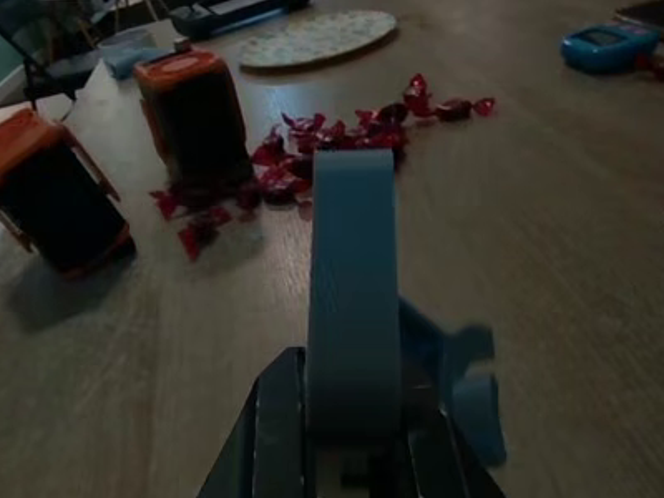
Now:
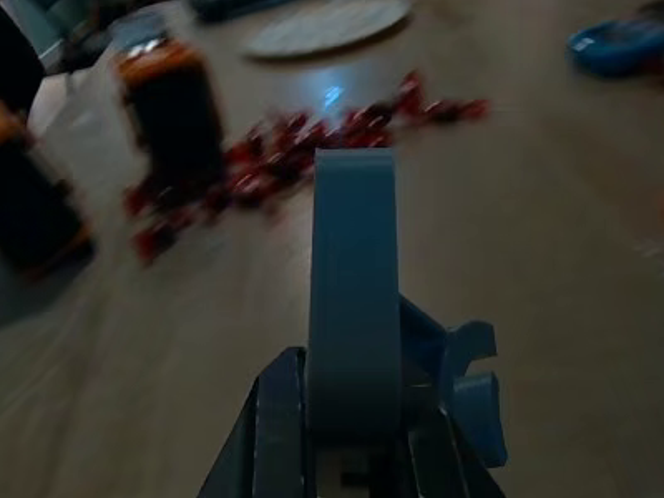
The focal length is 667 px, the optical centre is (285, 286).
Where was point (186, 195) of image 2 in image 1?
[218, 194]
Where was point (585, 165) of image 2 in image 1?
[599, 149]
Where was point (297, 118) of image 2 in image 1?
[312, 122]
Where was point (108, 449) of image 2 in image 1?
[199, 421]
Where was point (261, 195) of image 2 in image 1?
[292, 191]
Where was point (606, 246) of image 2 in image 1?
[635, 216]
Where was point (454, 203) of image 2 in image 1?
[483, 188]
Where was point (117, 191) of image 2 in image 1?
[144, 195]
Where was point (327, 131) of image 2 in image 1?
[345, 133]
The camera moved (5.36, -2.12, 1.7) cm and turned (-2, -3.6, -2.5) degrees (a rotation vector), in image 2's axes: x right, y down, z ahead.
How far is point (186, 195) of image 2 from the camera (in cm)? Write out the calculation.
In image 1: (218, 194)
Lens distortion: small
Corrected for the turn = (218, 194) rotated by (2, 3.6, 2.5) degrees = (264, 169)
Disparity in x = 264 - 186 = 78 px
Pixels from centre = 264 - 285 = -21 px
Depth = (focal length × move right - pixels from centre × move ahead) / disparity = (667 × 5.36 - (-21) × 1.7) / 78 = (3575.12 - (-35.7)) / 78 = 3610.82 / 78 = 46.3 cm
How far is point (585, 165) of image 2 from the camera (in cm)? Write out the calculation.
In image 1: (599, 149)
Lens distortion: small
Corrected for the turn = (599, 149) rotated by (2, 3.6, 2.5) degrees = (661, 135)
Disparity in x = 661 - 585 = 76 px
Pixels from centre = 661 - 285 = 376 px
Depth = (focal length × move right - pixels from centre × move ahead) / disparity = (667 × 5.36 - 376 × 1.7) / 76 = (3575.12 - 639.2) / 76 = 2935.92 / 76 = 38.6 cm
